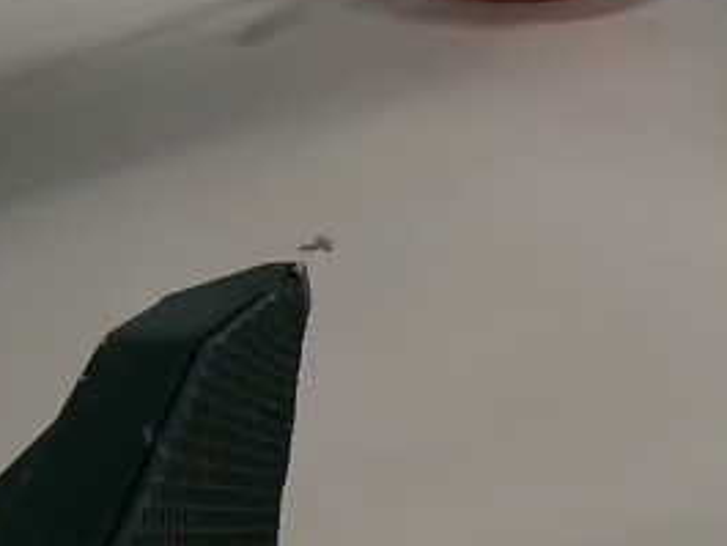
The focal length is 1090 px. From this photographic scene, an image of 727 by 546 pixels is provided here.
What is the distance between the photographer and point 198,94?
37.1cm

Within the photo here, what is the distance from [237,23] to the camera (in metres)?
0.410

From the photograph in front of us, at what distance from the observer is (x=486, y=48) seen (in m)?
0.388

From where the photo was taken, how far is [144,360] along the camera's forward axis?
78 mm

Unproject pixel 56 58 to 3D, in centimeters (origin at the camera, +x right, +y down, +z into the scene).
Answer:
(-10.6, -7.6, 39.4)

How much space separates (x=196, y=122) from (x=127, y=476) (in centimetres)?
29.9

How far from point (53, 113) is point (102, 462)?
31.4 centimetres

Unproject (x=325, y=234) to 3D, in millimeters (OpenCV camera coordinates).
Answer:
(-10, -11, 306)

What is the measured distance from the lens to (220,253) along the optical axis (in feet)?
0.995

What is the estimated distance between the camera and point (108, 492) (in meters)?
0.067

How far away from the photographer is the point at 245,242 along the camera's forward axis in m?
0.306

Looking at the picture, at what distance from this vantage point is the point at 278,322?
9.6cm

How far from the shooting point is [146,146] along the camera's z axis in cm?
34.8

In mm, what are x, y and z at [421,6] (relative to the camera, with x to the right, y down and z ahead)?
(22, -103, 413)
